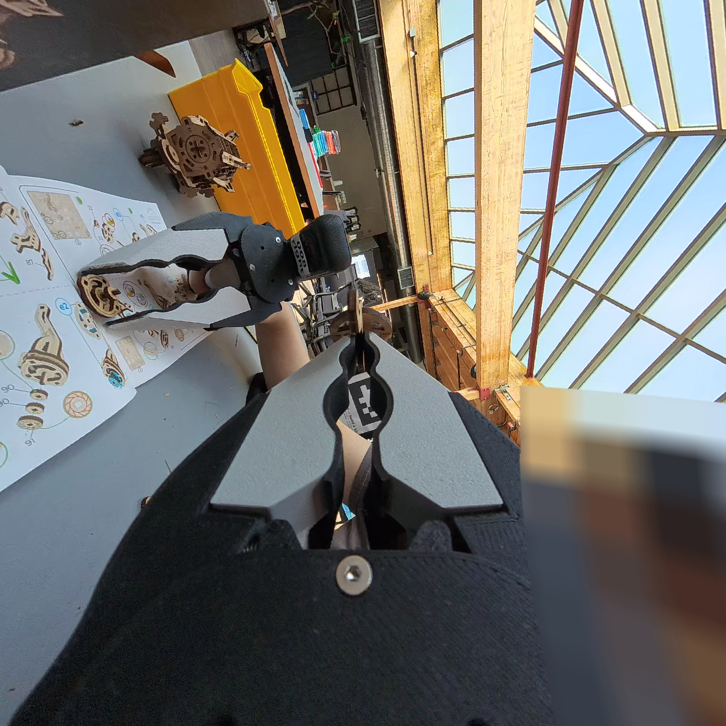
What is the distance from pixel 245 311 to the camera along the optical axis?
0.276 metres

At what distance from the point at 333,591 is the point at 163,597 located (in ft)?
0.088

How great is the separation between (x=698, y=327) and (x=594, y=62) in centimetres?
428.3

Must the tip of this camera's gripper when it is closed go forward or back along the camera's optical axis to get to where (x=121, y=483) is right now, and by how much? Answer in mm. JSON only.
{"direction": "forward", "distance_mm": 47}

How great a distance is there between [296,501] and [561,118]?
519.0 cm

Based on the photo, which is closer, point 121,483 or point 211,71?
point 121,483

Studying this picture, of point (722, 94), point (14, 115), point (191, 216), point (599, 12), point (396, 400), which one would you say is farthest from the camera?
point (599, 12)

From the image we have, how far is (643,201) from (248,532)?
7036 millimetres

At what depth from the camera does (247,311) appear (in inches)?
10.93

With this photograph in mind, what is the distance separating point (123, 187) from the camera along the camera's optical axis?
0.270 meters

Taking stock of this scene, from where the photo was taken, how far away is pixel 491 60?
3366 mm

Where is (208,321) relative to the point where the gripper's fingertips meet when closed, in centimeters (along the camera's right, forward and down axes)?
(-12.7, 9.9, -2.0)

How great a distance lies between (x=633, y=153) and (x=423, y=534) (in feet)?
24.256

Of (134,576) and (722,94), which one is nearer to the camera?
(134,576)

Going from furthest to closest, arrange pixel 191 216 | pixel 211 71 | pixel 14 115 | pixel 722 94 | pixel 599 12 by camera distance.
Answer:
pixel 599 12, pixel 722 94, pixel 211 71, pixel 191 216, pixel 14 115

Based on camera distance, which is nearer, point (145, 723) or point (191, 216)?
point (145, 723)

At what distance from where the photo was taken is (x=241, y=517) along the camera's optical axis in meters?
0.063

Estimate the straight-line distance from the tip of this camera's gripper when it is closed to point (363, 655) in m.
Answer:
0.123

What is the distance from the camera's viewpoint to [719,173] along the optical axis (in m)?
4.038

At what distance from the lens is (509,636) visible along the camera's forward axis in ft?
0.143

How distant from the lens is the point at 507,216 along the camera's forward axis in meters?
4.302

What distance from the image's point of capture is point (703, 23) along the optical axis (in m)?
3.464

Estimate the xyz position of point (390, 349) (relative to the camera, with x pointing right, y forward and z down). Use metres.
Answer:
(0.011, 0.118, -0.005)

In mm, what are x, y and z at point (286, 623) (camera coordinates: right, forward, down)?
(-11, 45, 39)

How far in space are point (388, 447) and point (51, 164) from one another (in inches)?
11.67

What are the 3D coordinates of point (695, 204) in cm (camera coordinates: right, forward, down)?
(464.4, 425.9, -221.3)

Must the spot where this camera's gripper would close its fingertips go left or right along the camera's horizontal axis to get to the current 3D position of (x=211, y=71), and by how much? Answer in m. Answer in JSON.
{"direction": "left", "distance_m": 1.560}
